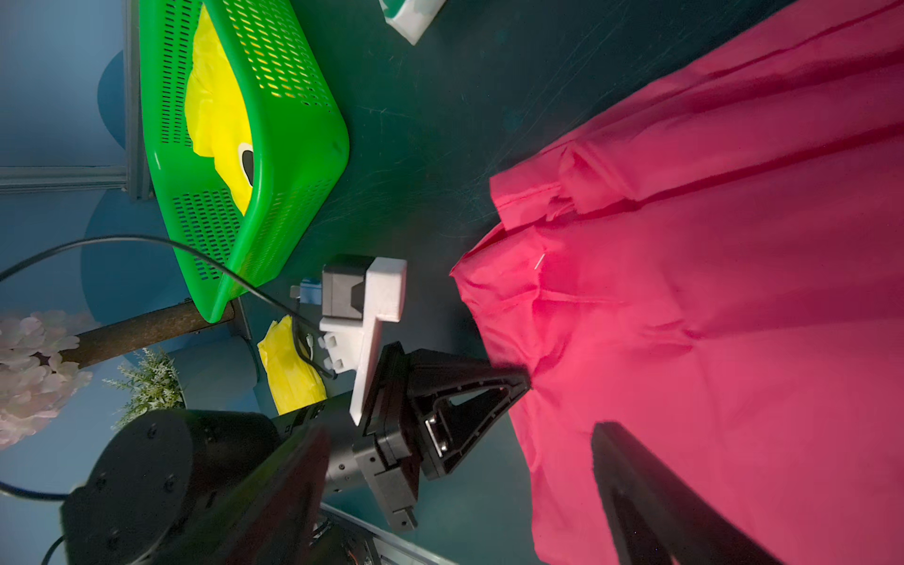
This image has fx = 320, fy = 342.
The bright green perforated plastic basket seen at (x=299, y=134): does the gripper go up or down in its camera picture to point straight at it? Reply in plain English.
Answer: Per the wrist feed, pointing the jaws at the bright green perforated plastic basket needs a move up.
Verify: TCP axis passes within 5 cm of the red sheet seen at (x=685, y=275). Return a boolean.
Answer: False
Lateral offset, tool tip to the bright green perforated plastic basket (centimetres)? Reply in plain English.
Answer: Seen from the wrist camera, the bright green perforated plastic basket is offset from the fingertips by 11.9 cm left.
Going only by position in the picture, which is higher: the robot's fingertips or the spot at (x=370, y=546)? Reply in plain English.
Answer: The robot's fingertips are higher in the picture.
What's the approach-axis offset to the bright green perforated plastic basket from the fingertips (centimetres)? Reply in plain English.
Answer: The bright green perforated plastic basket lies ahead of the gripper tips, along the gripper axis, by 20.3 cm.
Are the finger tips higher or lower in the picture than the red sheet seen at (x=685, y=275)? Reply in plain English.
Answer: The finger tips are lower in the picture.
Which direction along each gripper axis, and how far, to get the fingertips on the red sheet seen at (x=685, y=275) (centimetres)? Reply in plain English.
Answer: In the end effector's own frame, reaching the red sheet seen at (x=685, y=275) takes a move of 10.7 cm right, 2.3 cm up and 6.7 cm forward.
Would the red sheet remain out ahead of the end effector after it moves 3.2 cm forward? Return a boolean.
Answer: True
